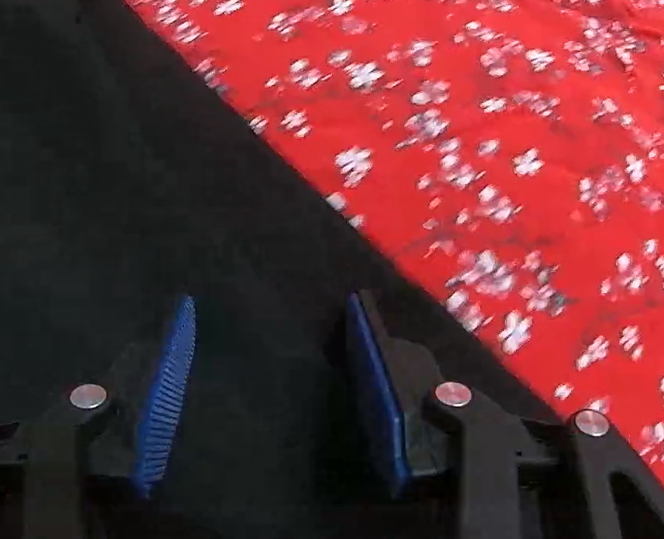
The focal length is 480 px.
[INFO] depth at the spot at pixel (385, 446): 7.8 centimeters
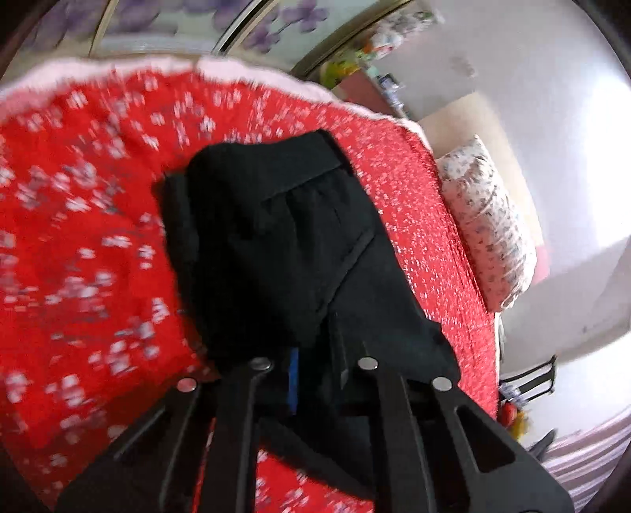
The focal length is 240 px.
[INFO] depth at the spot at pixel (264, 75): 22.5 centimeters
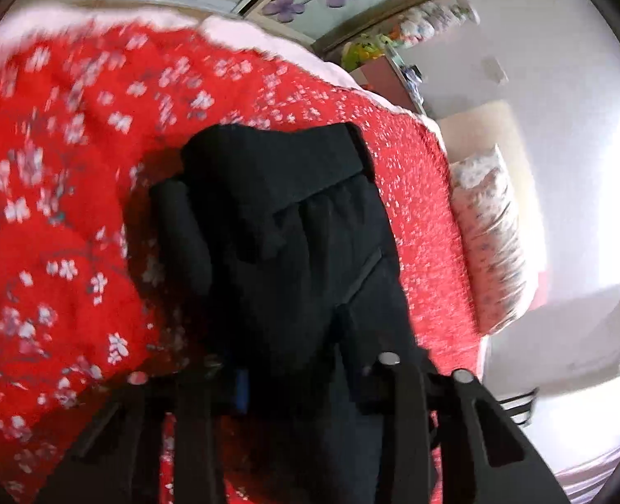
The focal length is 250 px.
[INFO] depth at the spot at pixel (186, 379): 6.7 centimeters
